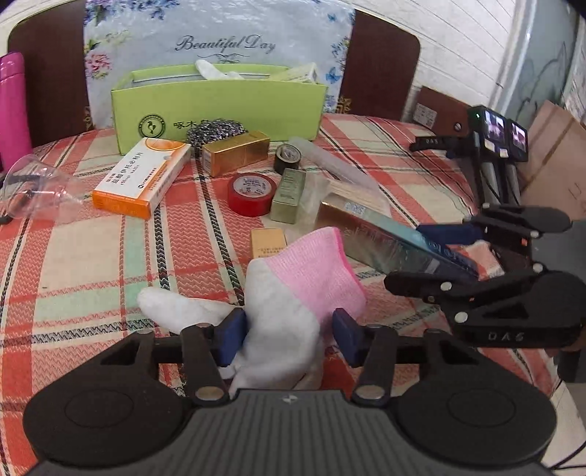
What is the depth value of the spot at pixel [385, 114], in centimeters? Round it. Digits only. 58
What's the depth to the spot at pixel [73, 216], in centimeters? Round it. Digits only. 20
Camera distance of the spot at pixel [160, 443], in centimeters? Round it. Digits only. 4
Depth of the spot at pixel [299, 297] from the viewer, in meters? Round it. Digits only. 0.15
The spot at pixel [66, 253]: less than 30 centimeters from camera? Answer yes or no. yes
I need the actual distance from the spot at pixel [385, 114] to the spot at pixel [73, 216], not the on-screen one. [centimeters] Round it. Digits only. 65
